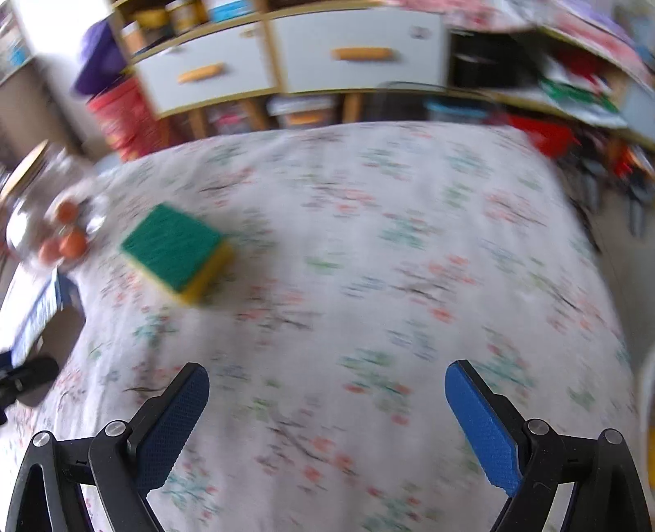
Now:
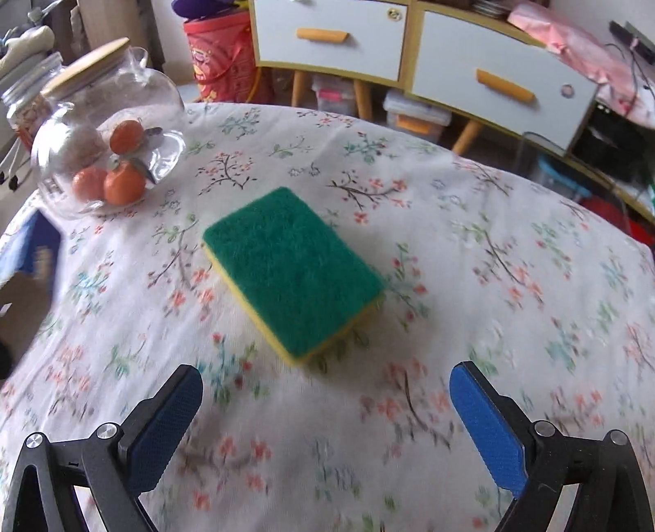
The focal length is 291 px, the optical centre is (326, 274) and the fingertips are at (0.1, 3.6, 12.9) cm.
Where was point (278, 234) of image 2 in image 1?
[160, 230]
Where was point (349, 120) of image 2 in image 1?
[213, 140]
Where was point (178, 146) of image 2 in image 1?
[103, 206]
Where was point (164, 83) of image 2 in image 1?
[76, 167]
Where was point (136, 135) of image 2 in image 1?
[73, 209]
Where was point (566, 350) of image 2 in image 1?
[408, 233]
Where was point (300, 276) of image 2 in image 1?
[174, 247]
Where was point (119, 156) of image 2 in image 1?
[65, 226]
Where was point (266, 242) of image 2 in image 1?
[154, 237]
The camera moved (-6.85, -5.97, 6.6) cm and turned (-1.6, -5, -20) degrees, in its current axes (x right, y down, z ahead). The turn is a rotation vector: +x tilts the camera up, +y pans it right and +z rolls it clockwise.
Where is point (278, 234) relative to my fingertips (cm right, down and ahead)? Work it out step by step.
Match in image 1: (160, 230)
Lens distortion: too large to triangulate
Estimated depth ≈ 14.0 cm
Right of the camera = (x − centre x) × depth ÷ focal length = (278 − 326) × 14.0 ÷ 291 = -2.3 cm
Down from the camera = (y − centre y) × depth ÷ focal length = (234 − 274) × 14.0 ÷ 291 = -1.9 cm
Offset = (right, down, depth) − fingertips = (-2.3, -1.9, 14.0) − (0.1, 3.6, 12.9) = (-2.4, -5.5, 1.1) cm
Would the fingertips close on that exact spot? no
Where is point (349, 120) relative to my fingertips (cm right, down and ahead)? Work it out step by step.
Match in image 1: (213, 140)
Lens distortion: too large to triangulate
Estimated depth ≈ 24.5 cm
Right of the camera ≈ 2.2 cm
Down from the camera ≈ -14.4 cm
Offset = (right, down, depth) − fingertips = (2.2, -14.4, 24.5) − (0.1, 3.6, 12.9) = (2.1, -18.0, 11.6) cm
Would the fingertips close on that exact spot? no
